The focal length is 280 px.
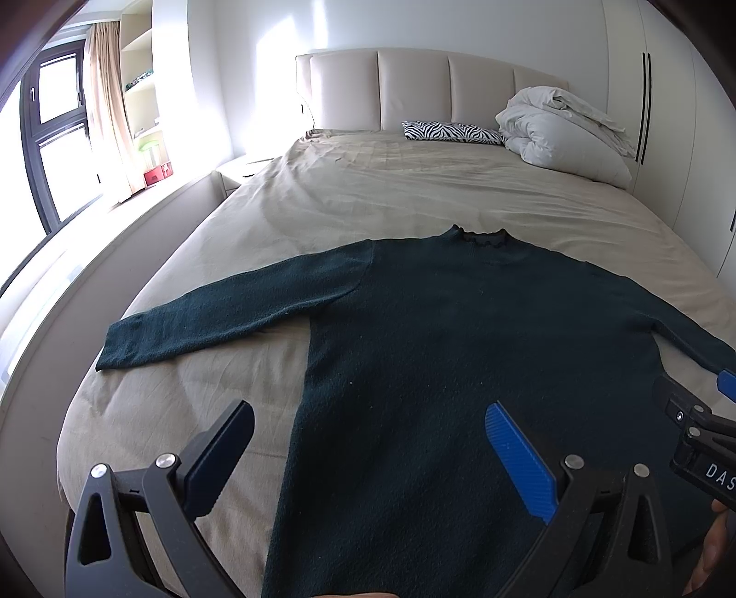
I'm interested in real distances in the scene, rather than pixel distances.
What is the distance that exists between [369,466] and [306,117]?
86.54 inches

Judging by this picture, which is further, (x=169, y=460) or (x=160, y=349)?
(x=160, y=349)

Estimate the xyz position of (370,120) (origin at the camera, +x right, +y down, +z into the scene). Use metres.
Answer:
(0.011, -1.339, 1.578)

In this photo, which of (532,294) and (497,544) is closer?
(497,544)

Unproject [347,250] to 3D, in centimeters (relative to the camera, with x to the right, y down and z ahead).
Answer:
(-3.2, -10.4, 42.5)

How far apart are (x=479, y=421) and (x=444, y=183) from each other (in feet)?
2.30

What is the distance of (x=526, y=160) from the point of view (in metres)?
1.05

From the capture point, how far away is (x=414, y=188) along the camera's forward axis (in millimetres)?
685

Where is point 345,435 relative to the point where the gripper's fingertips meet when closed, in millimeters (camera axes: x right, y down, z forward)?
(-19, 64, 95)

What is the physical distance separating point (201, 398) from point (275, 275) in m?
0.20

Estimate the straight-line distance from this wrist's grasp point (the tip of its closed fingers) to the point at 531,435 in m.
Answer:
0.08

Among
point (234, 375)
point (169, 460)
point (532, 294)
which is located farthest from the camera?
point (532, 294)

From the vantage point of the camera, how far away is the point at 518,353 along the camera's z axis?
0.28 metres

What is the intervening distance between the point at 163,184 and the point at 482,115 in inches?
89.88

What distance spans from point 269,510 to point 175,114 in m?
2.58

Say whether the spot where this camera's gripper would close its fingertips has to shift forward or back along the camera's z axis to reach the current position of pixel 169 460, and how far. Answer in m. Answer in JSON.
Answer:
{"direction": "back", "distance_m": 0.068}

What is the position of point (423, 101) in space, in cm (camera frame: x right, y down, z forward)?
(36.3, -142.6, 143.0)

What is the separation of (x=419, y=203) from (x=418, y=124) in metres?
1.20

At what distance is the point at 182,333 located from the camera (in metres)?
0.32

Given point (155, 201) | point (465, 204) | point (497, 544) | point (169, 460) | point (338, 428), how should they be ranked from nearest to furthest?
point (169, 460), point (497, 544), point (338, 428), point (465, 204), point (155, 201)

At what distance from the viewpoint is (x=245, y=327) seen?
312mm

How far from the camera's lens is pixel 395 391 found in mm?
261

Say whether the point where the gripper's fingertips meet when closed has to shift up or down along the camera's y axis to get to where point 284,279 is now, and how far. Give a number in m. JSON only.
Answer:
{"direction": "up", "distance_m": 0.088}

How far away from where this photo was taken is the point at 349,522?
0.582 ft

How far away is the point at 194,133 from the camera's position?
1.57 metres

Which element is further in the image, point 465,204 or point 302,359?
point 465,204

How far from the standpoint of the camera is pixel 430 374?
10.74 inches
